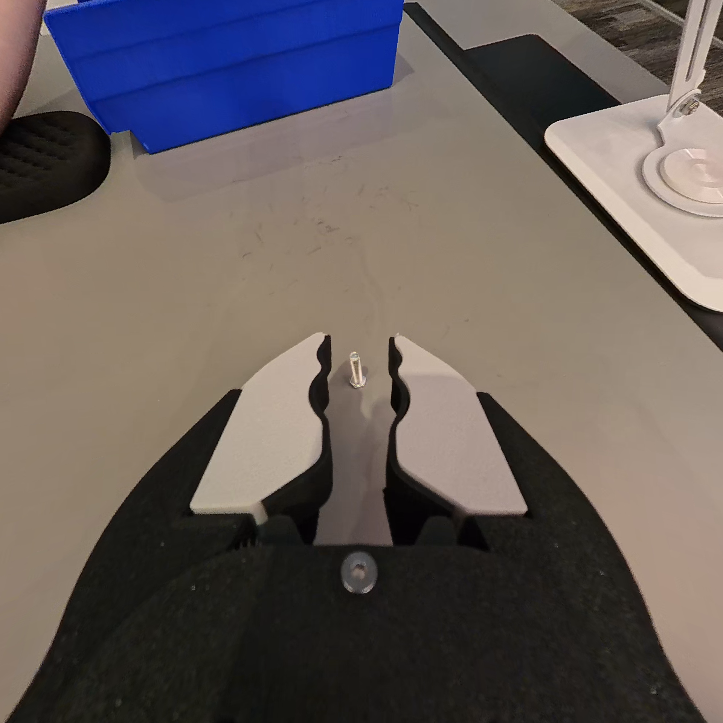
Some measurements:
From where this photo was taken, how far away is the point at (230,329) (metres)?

It's 0.220m away.

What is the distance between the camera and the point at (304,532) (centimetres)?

16.6cm.

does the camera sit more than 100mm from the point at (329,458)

nope

